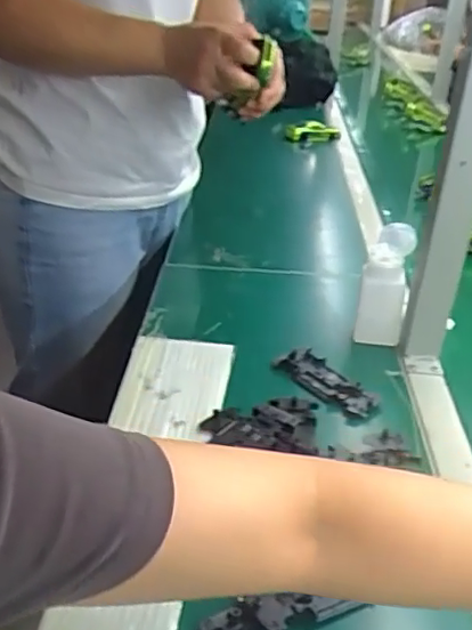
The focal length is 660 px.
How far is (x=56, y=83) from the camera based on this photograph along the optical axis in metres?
0.860

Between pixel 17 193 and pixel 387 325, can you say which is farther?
pixel 17 193

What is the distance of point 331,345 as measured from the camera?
0.743m

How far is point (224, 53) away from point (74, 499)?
24.80 inches

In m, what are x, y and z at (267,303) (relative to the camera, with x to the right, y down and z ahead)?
(0.040, -0.015, 0.836)

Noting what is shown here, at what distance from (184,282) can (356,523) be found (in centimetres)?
59.5

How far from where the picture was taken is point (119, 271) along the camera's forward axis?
38.48 inches

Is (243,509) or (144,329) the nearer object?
(243,509)

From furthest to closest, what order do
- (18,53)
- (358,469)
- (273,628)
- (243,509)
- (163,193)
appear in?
(163,193)
(18,53)
(273,628)
(358,469)
(243,509)

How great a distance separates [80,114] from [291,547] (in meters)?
0.704

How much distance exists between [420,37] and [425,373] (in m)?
2.237

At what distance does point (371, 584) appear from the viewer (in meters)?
0.344

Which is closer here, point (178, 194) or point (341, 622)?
point (341, 622)

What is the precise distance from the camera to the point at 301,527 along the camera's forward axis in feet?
1.082

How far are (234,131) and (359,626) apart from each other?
1513 mm

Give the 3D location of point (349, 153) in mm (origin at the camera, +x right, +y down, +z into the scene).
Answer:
(272, -385, 1608)

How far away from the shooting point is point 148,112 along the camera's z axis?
0.911m

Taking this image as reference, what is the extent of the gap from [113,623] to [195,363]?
1.084 ft

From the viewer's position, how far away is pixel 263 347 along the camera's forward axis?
0.732m

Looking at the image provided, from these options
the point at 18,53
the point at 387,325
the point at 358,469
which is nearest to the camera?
the point at 358,469

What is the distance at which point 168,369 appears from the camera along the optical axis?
0.712 meters

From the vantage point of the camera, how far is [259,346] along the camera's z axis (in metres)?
0.735

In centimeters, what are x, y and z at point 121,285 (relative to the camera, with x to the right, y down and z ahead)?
(-16.9, -4.2, 98.4)
